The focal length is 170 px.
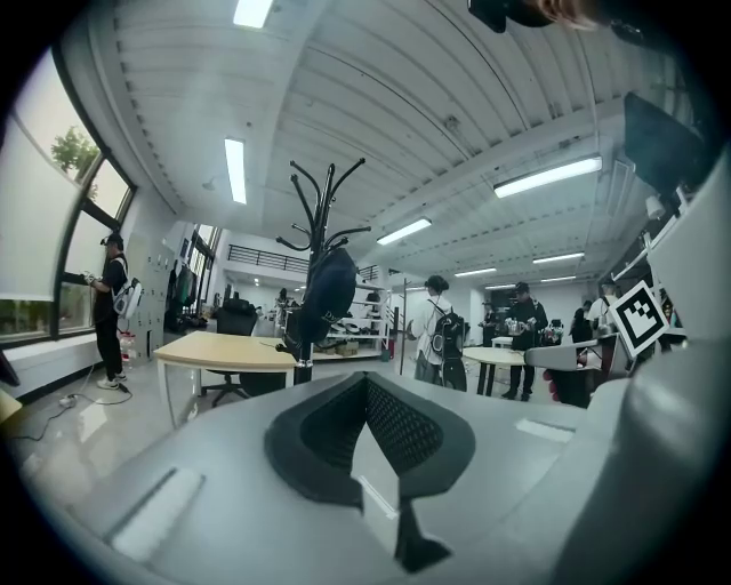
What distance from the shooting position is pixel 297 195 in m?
2.413

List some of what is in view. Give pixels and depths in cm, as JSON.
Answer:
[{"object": "bag", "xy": [322, 301], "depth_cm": 44.0}]

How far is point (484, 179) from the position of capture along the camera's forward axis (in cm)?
168.4

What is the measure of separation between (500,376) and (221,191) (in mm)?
6071

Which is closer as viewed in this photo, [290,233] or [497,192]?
[497,192]

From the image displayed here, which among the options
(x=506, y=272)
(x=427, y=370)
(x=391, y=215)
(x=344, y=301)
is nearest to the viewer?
(x=344, y=301)

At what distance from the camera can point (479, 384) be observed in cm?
163.7

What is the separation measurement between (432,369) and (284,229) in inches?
151.83

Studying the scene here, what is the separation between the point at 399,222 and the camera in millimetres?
3005

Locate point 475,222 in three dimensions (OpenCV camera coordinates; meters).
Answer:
(1.958, -1.216, 2.631)

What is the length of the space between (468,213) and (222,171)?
380.1cm

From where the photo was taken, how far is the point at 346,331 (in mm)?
3829

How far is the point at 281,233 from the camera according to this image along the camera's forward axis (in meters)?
3.754

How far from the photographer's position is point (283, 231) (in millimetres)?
3652

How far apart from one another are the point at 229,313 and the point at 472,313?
6.175 metres

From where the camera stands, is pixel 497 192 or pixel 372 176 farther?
pixel 372 176

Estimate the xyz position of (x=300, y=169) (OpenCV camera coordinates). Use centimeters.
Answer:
(-24.9, -46.9, 56.3)

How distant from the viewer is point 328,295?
43.8 centimetres
